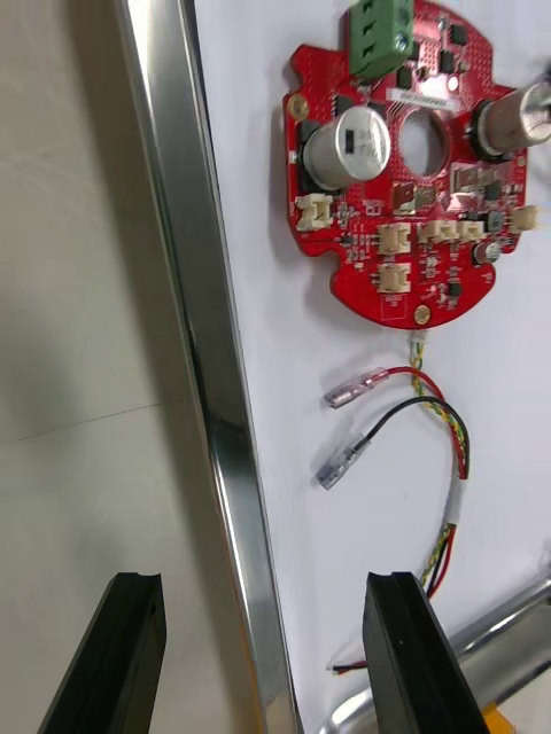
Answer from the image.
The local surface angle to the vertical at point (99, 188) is 90 deg.
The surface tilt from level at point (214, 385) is 3 deg.
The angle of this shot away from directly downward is 33 deg.
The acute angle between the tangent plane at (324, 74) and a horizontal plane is 3 deg.
